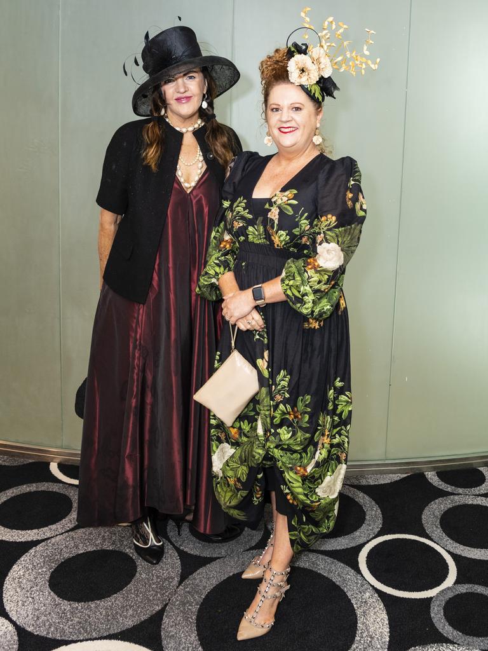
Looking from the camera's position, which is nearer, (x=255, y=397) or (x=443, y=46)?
(x=255, y=397)

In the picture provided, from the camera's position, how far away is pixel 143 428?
7.04ft

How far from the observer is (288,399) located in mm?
1777

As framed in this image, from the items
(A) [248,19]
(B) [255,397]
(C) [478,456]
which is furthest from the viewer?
(C) [478,456]

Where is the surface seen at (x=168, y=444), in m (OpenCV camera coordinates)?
(-0.26, 0.41, 2.10)

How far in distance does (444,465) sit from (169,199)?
6.08 feet

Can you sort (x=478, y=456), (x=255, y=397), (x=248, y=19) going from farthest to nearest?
(x=478, y=456) → (x=248, y=19) → (x=255, y=397)

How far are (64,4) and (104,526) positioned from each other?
7.02ft

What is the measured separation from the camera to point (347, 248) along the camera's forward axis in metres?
1.69

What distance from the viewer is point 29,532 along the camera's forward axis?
2303 mm

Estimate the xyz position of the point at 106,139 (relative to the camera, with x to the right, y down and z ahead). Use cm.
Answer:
(-60, -81, 264)

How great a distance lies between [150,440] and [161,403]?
0.48ft

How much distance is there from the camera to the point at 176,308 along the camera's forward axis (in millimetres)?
2051

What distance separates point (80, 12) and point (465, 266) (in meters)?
2.02

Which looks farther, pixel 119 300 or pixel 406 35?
pixel 406 35

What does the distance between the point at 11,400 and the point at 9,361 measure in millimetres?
196

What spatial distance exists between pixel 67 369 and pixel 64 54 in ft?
4.59

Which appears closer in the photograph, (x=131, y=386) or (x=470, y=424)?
(x=131, y=386)

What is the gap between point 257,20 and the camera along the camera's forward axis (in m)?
2.51

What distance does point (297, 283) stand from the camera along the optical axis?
1665 millimetres

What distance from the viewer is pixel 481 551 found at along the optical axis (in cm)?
223

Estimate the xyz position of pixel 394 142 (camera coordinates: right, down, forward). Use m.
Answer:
(0.65, -0.79, 2.64)

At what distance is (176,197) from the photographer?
2.00m
